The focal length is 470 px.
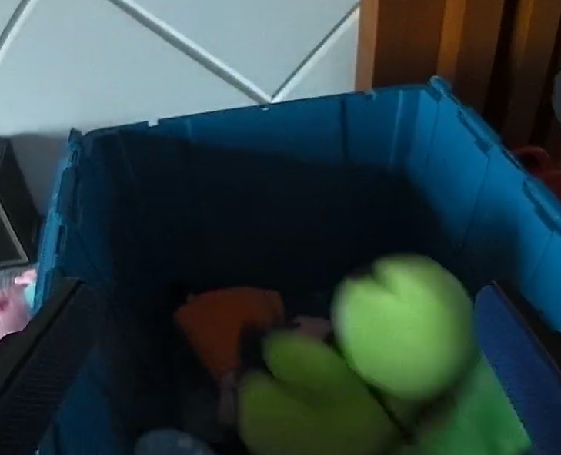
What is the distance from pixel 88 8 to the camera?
1.885ft

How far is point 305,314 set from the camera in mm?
625

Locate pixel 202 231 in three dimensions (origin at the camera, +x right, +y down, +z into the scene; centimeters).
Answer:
(-9.1, 0.6, 55.4)

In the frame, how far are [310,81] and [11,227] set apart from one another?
1.767ft

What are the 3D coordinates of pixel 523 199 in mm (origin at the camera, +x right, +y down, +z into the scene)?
(205, -17, 364)

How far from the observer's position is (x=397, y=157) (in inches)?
21.32

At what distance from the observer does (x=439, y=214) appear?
19.96 inches

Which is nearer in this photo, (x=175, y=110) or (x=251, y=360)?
(x=251, y=360)

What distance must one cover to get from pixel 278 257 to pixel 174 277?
13.4 cm

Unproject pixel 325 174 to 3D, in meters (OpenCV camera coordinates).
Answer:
(0.052, -0.060, 0.536)

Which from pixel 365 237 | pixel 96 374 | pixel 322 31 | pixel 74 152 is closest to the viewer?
pixel 96 374

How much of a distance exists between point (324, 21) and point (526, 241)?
0.494 meters

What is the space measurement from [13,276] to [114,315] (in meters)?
0.397

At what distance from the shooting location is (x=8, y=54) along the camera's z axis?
579 mm

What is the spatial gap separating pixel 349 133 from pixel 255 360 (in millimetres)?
264

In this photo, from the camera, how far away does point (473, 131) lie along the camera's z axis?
1.395 feet

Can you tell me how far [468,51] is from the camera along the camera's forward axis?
2.083 ft

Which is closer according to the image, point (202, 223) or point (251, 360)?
point (251, 360)

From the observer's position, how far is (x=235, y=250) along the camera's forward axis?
582 mm

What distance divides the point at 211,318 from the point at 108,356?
0.193 metres

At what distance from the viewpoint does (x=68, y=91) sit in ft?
2.129

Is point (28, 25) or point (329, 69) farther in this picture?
point (329, 69)

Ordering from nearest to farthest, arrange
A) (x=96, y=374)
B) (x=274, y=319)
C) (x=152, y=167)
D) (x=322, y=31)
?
(x=96, y=374)
(x=152, y=167)
(x=274, y=319)
(x=322, y=31)
